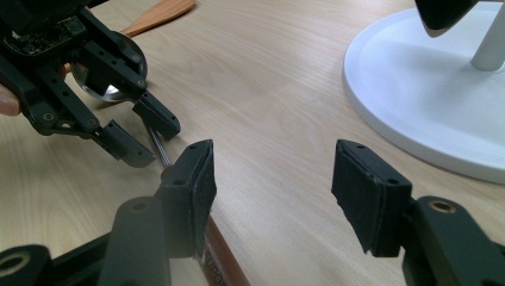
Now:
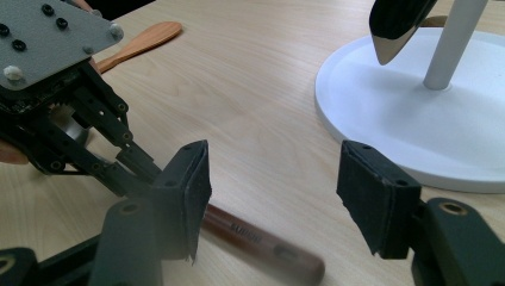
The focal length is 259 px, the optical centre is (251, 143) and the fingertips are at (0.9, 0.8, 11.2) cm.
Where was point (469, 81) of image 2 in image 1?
out of view
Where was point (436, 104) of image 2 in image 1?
[487, 86]
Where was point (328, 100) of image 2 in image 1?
[359, 80]
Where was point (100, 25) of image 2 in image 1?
out of view
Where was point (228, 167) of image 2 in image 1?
[246, 150]
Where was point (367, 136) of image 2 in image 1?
[404, 119]
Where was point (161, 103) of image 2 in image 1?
[173, 80]
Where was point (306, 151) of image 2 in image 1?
[334, 136]
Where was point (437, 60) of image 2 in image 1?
[492, 37]
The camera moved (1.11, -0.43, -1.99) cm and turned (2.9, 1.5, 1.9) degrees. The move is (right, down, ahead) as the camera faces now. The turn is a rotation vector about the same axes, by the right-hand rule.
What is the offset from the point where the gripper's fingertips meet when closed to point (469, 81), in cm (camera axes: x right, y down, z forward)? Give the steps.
Same point in image 1: out of view, so can't triangulate
Depth by eye ≈ 21.8 cm
Right of the camera ≈ 18.6 cm
Down from the camera ≈ -5.3 cm
From the fingertips = (right, down, depth) − fingertips = (18.6, -5.3, 21.8) − (0.9, 0.8, 11.2) = (17.7, -6.1, 10.6) cm
Between the fingers? no
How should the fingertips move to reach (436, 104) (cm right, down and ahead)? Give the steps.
Same point in image 1: (487, 86)
Lens distortion: small
Without the rotation = (487, 86) rotated by (-2.9, -1.5, -1.9) degrees = (471, 93)
Disparity in x = 471 − 436 = 35 px
Pixels from centre = 471 − 251 = 220 px
Depth = (focal length × move right − pixels from centre × move ahead) ÷ disparity = (259 × 1.11 − 220 × (-1.99)) ÷ 35 = (287.49 − (-437.8)) ÷ 35 = 725.29 ÷ 35 = 20.7 cm
Right of the camera = (x − centre x) × depth ÷ focal length = (436 − 251) × 20.7 ÷ 259 = 14.8 cm
Down from the camera = (y − centre y) × depth ÷ focal length = (104 − 143) × 20.7 ÷ 259 = -3.1 cm
From the fingertips = (right, down, depth) − fingertips = (14.8, -3.1, 20.7) − (0.9, 0.8, 11.2) = (13.9, -3.9, 9.5) cm
Between the fingers? no
